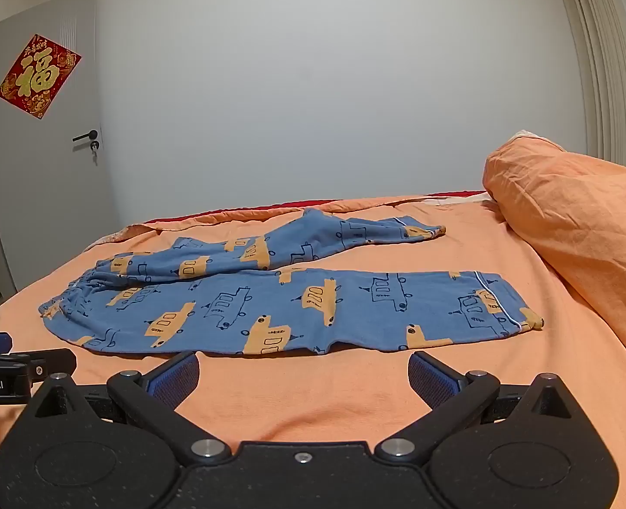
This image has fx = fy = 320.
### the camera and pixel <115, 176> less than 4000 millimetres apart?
yes

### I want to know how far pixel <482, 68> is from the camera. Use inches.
58.0 inches

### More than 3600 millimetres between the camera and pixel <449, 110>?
no

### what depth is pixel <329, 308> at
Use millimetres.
353 millimetres

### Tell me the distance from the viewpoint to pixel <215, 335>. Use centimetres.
31.9 centimetres

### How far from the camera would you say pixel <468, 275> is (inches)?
15.5 inches

